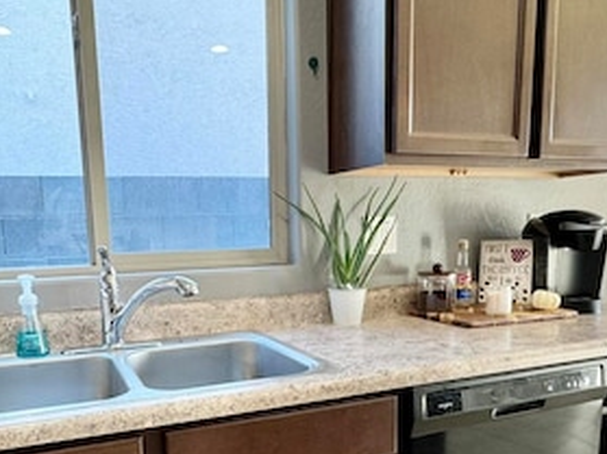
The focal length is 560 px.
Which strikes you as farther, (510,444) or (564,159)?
(564,159)

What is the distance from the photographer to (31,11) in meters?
1.59

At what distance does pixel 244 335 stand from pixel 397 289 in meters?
0.59

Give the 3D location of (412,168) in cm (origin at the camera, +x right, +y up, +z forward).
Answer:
(32, 16, 178)

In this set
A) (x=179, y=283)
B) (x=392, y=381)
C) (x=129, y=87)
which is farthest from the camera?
(x=129, y=87)

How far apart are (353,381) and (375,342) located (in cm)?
36

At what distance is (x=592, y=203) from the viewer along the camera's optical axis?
2305mm

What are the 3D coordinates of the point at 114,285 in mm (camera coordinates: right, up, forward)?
(-502, -163, 1434)

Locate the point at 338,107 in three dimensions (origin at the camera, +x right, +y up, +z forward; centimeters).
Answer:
(10, 34, 178)

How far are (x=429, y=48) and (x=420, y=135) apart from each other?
0.71 ft

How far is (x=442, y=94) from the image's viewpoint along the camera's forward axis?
5.23 feet

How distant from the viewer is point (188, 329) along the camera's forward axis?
1.57m

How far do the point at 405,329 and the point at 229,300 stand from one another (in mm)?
529

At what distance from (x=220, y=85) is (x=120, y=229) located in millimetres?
542

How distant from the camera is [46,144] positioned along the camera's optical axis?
1.59m

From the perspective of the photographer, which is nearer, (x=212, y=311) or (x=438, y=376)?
(x=438, y=376)

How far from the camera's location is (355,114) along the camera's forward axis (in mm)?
1685

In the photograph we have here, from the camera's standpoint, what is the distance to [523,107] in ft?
5.61

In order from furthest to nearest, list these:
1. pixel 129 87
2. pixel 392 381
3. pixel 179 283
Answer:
1. pixel 129 87
2. pixel 179 283
3. pixel 392 381

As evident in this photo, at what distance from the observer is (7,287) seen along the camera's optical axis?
4.66ft

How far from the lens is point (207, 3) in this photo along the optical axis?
71.1 inches

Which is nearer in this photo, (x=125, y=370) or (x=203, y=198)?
(x=125, y=370)

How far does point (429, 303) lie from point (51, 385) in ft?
3.81
